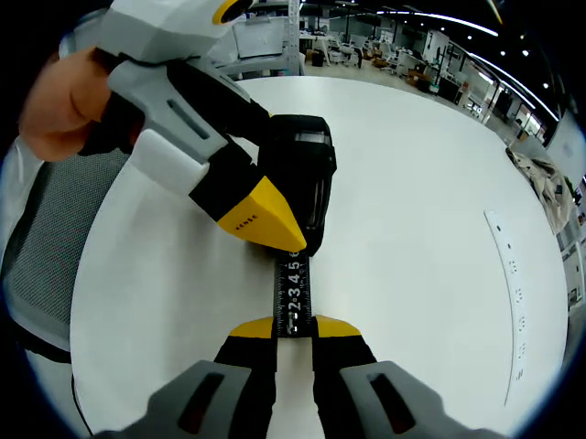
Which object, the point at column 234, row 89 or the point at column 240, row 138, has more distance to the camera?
point at column 240, row 138
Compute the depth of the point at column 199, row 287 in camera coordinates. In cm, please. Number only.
13.7
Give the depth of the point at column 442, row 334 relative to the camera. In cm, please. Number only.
11.2
